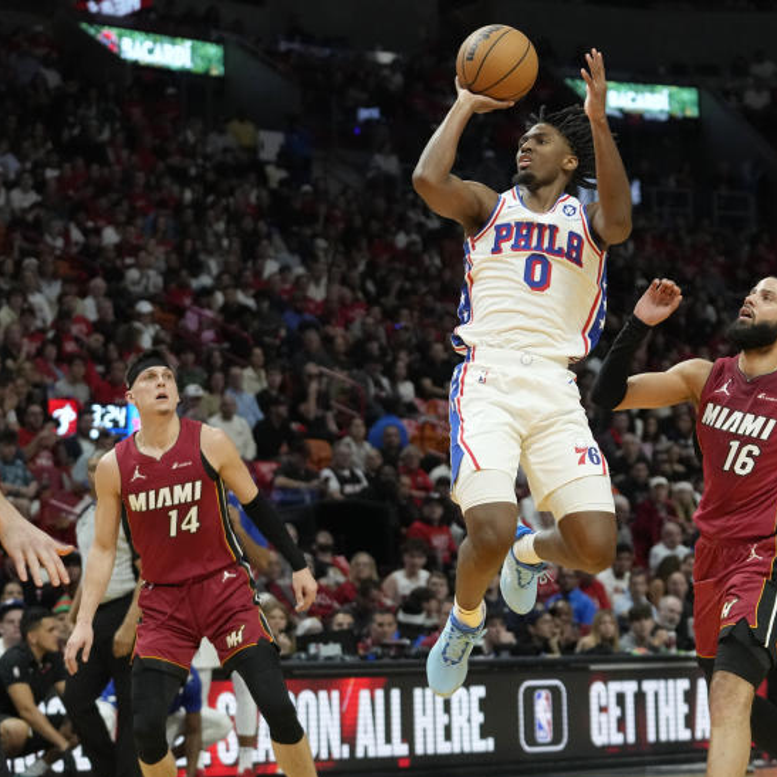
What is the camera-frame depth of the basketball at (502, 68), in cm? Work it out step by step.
Edges: (455, 63), (539, 63)
Real span across the line of sight ≈ 32.8 cm
Apparent span = 539 − 455 = 84 px
Focal length ≈ 1740 px
Depth = focal length × real span / apparent span = 1740 × 32.8 / 84 = 679.4 cm
